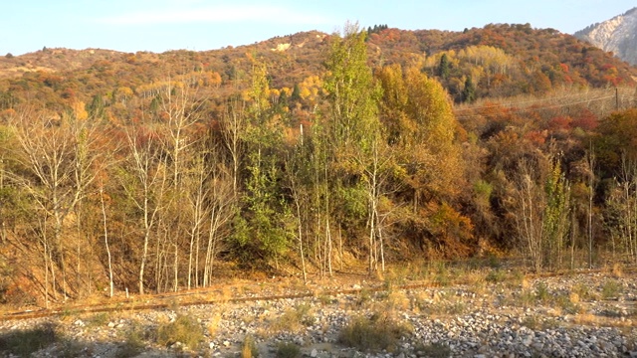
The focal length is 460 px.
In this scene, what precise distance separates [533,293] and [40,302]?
16.8 meters

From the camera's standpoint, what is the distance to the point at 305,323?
458 inches

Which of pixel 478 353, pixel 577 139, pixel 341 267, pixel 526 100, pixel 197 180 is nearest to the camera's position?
pixel 478 353

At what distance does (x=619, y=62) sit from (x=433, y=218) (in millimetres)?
59296

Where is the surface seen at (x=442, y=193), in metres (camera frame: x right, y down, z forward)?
(6.89, 0.80, 25.81)

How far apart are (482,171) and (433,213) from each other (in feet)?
18.2

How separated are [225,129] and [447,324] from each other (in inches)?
638

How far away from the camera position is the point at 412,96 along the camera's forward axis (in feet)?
86.8

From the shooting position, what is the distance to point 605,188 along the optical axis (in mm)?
26594

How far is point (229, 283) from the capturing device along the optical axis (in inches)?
786

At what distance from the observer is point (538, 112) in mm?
37969

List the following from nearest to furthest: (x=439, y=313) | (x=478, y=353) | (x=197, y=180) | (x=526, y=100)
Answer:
(x=478, y=353) < (x=439, y=313) < (x=197, y=180) < (x=526, y=100)

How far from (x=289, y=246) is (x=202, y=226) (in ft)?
13.5

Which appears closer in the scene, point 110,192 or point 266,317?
point 266,317

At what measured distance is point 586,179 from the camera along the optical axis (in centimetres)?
2689

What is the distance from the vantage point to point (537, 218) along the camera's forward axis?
747 inches

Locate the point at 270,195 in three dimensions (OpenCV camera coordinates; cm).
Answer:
(-218, 74, 2097)

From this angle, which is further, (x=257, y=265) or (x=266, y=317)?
(x=257, y=265)

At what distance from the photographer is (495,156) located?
3016cm

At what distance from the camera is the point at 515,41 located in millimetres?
79688

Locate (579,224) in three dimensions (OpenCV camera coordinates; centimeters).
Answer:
(1445, 250, 2569)

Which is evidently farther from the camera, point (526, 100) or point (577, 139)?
point (526, 100)

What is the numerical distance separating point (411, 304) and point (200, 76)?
18396 mm
